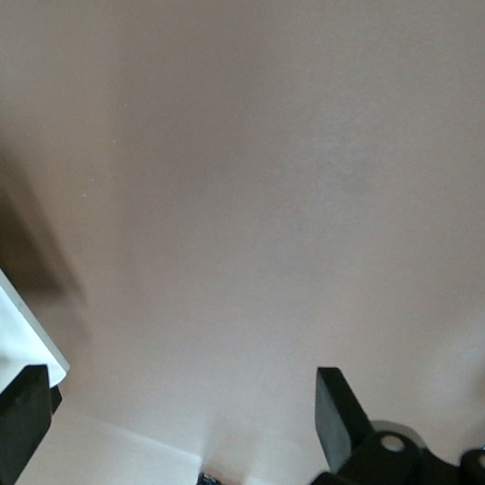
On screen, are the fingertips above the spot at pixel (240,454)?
yes
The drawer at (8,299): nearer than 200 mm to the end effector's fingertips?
no
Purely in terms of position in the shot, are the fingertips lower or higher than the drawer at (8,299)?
lower
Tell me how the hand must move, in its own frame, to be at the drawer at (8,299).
left by 209 mm, down by 52 mm, forward by 322 mm
